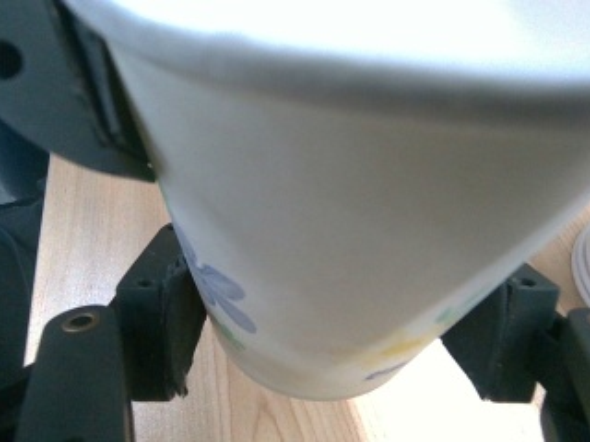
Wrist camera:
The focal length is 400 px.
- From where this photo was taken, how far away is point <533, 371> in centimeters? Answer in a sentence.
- Point <533, 371> has a depth from the camera of 7 cm.
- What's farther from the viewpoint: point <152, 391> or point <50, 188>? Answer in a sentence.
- Of point <152, 391> and point <50, 188>, the more remote from the camera is point <50, 188>.
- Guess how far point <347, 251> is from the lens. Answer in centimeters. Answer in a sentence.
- Point <347, 251> lies at roughly 4 cm from the camera.
